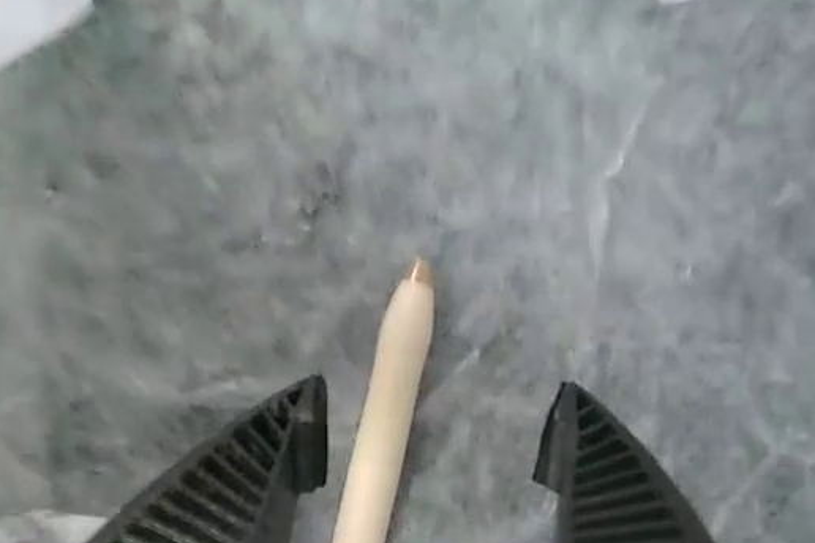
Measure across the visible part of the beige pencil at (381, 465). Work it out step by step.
Physical span ≈ 1.1 cm
Endpoints: (351, 458), (402, 470)
Apparent span = sqrt((402 - 351)^2 + (470 - 458)^2) = 52 px
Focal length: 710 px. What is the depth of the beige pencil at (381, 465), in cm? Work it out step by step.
Depth = focal length * physical span / apparent span = 710 * 1.1 / 52 = 15.0 cm
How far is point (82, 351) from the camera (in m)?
0.162
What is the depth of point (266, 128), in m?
0.164
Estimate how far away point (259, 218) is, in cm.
16.3
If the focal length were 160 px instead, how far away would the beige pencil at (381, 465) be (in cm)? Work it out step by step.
Depth = focal length * physical span / apparent span = 160 * 1.1 / 52 = 3.4 cm
